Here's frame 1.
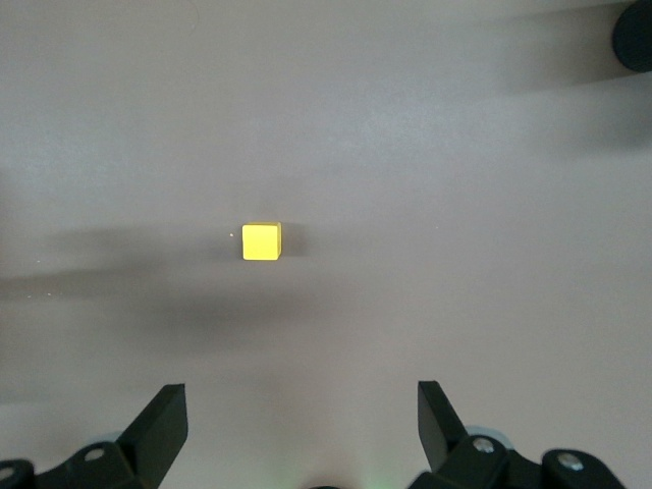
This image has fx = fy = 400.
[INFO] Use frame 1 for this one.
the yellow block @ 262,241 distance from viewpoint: 55 cm.
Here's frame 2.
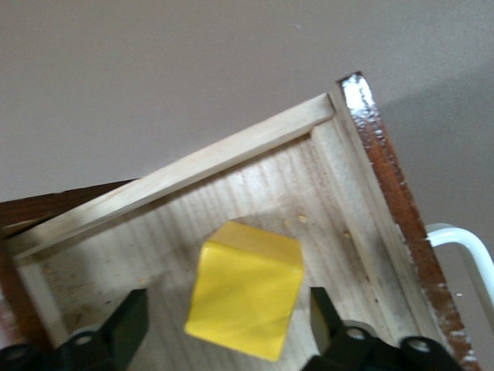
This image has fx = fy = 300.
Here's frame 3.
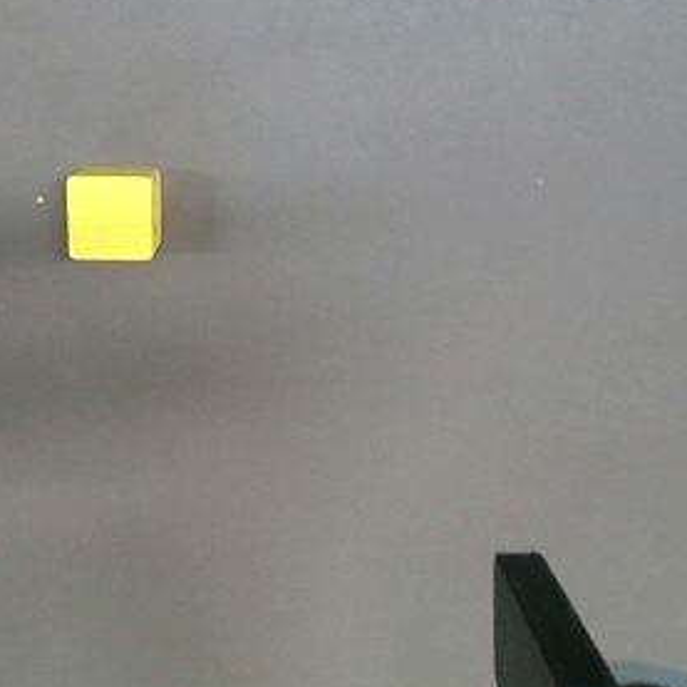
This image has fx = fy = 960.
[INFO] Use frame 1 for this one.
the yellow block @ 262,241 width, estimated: 6 cm.
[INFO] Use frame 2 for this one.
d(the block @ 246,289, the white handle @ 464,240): 11 cm.
